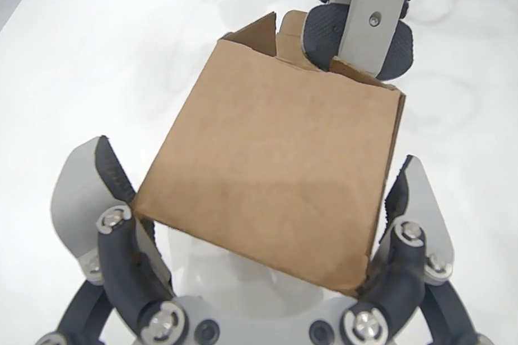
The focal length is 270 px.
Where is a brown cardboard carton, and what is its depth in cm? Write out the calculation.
Position in the image: (273, 161)
Edge pixels: (186, 100), (385, 179)
Size in the image = sqrt((385 - 186)^2 + (179 - 100)^2) = 214 px
True size: about 7.7 cm
Depth = focal length * true size / size in the image = 270 * 7.7 / 214 = 9.7 cm
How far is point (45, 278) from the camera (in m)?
0.151
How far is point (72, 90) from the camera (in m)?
0.203
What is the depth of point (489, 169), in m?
0.174
